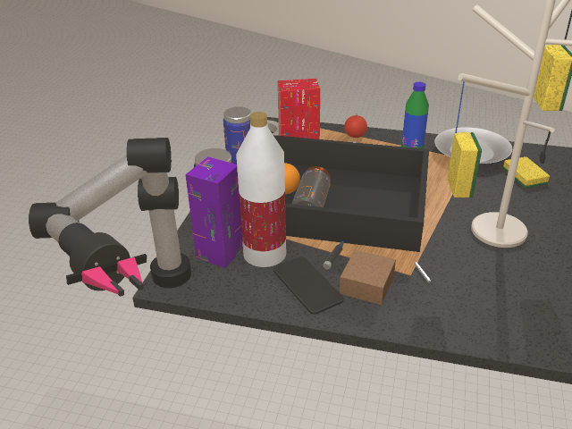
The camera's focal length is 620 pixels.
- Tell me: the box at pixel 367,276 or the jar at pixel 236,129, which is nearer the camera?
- The box.
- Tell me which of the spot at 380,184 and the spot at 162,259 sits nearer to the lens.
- The spot at 162,259.
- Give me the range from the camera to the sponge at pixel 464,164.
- 3.6 ft.
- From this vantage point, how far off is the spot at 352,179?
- 4.9 ft.
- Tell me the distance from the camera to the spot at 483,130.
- 5.4 ft.
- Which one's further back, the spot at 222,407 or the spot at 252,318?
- The spot at 222,407.
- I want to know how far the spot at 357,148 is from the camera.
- 4.9 ft.
